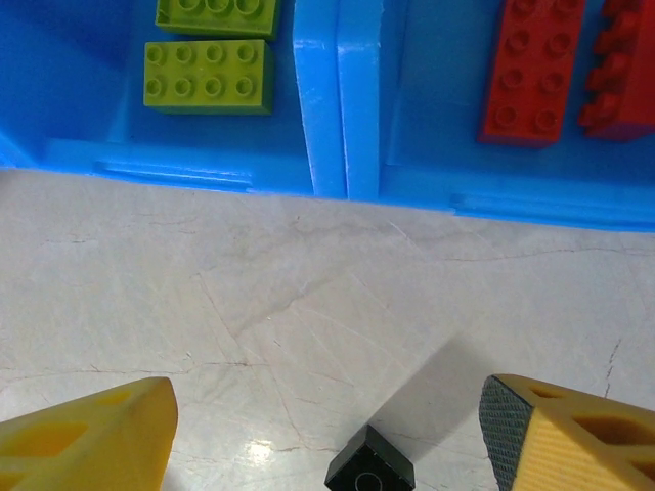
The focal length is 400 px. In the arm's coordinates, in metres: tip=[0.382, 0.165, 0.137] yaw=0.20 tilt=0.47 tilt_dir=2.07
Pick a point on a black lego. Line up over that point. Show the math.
Black lego: pixel (370, 465)
Going straight down, the gripper lands at: (362, 310)
Gap right in the image ≈ 0.004 m
Gap up in the image ≈ -0.072 m
Image right, in the arm's axes = (cos(yaw), sin(yaw)) = (cos(0.20), sin(0.20)) = (0.980, 0.199)
Image up, in the arm's axes = (-sin(yaw), cos(yaw)) = (-0.199, 0.980)
Move = gap right × image right + gap up × image up = 0.004 × (0.980, 0.199) + (-0.072) × (-0.199, 0.980) = (0.018, -0.070) m
New position = tip + move = (0.382, 0.165) + (0.018, -0.070) = (0.400, 0.095) m
Length of the move = √(0.018² + (-0.070)²) = 0.072 m
Already lined up (within 0.02 m)? 0.072 ≥ 0.02, so no
